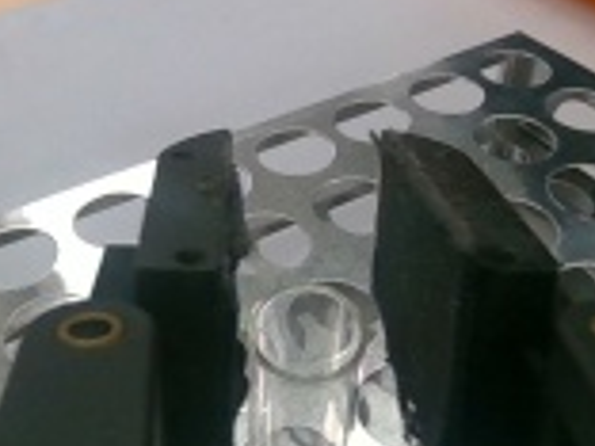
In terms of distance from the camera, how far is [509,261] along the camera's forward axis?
0.081 meters

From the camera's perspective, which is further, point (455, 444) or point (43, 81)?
point (43, 81)

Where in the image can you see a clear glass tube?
(303, 394)

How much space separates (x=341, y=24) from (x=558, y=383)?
0.329 metres

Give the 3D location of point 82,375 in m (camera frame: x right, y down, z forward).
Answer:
(-0.018, 0.013, 0.067)

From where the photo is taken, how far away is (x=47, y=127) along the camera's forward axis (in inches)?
12.79

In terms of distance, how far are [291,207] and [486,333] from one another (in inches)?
3.99

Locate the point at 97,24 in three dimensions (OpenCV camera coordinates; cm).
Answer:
(-9.6, -9.5, 38.7)

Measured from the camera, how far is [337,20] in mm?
390

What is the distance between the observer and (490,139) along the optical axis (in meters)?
0.200

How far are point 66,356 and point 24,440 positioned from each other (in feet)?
0.035

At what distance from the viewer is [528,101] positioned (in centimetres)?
21.3

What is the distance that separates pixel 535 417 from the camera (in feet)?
0.275

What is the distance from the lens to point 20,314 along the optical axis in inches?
6.19

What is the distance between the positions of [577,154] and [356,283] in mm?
67

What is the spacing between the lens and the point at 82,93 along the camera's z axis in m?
0.344

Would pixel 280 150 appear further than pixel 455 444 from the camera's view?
Yes
